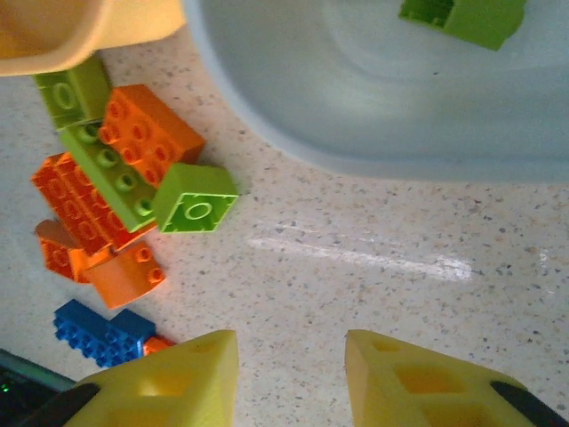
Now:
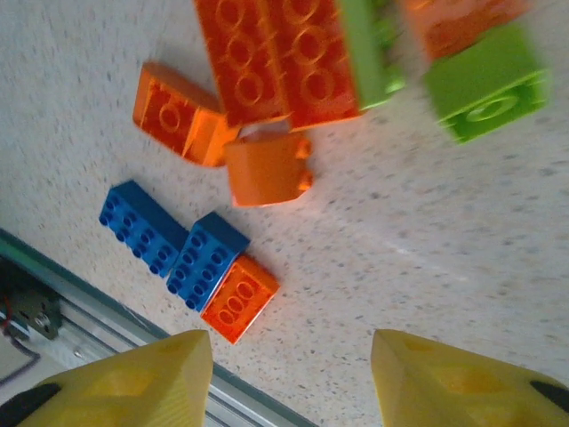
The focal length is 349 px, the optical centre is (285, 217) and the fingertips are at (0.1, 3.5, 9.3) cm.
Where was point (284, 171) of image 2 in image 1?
[131, 275]
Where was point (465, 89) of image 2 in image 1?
[166, 202]
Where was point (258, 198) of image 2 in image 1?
[124, 297]
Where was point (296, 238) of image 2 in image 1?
[178, 315]
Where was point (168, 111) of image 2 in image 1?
[58, 254]
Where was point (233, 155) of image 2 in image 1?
[92, 276]
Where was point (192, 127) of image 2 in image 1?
[72, 261]
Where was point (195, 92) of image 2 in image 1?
[64, 240]
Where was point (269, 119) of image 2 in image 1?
[104, 246]
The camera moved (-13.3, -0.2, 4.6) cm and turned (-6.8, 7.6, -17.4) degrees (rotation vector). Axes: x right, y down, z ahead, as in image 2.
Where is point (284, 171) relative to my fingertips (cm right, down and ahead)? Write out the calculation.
Match in image 1: (131, 275)
Lens distortion: small
Without the rotation = (131, 275) rotated by (6.8, -7.6, 17.4) degrees = (69, 177)
Shift in x = 69 - 284 = -215 px
Pixels from centre = 69 - 285 = -216 px
Depth = (focal length * move right - pixels from centre * move ahead) / shift = (349 * (-13.3) - (-216) * 4.6) / (-215) = (-4641.7 - (-993.6)) / (-215) = -3648.1 / (-215) = 17.0 cm
Right of the camera = (x - centre x) * depth / focal length = (284 - 285) * 17.0 / 349 = 0.0 cm
Down from the camera = (y - centre y) * depth / focal length = (171 - 217) * 17.0 / 349 = -2.2 cm
From the fingertips = (right, down, depth) - fingertips = (0.0, -2.2, 17.0) - (0.1, 3.5, 9.3) = (-0.1, -5.7, 7.7) cm
Would the fingertips close on that exact spot? no
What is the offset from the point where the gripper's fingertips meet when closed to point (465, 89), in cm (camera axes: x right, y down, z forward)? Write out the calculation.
Match in image 1: (166, 202)
Lens distortion: small
Without the rotation = (166, 202) rotated by (6.8, -7.6, 17.4) degrees = (127, 114)
Shift in x = 127 - 465 = -338 px
Pixels from centre = 127 - 285 = -158 px
Depth = (focal length * move right - pixels from centre * move ahead) / shift = (349 * (-13.3) - (-158) * 4.6) / (-338) = (-4641.7 - (-726.8)) / (-338) = -3914.9 / (-338) = 11.6 cm
Right of the camera = (x - centre x) * depth / focal length = (465 - 285) * 11.6 / 349 = 6.0 cm
Down from the camera = (y - centre y) * depth / focal length = (89 - 217) * 11.6 / 349 = -4.3 cm
From the fingertips = (right, down, depth) - fingertips = (6.0, -4.3, 11.6) - (0.1, 3.5, 9.3) = (5.9, -7.8, 2.3) cm
Would the fingertips close on that exact spot? no
